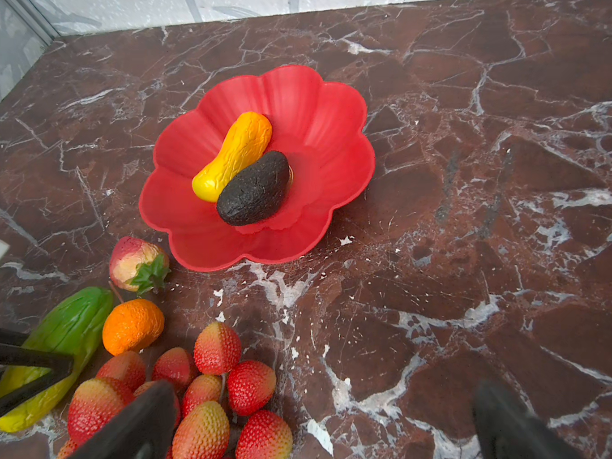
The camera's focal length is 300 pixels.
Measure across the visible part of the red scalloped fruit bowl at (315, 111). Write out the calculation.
Actual span ≈ 24.2 cm
Edges: (170, 245), (355, 90)
Span in pixels = √((355 - 170)² + (245 - 90)²) = 241 px
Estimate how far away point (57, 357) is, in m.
0.259
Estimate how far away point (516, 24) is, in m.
0.407
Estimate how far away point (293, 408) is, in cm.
25.0
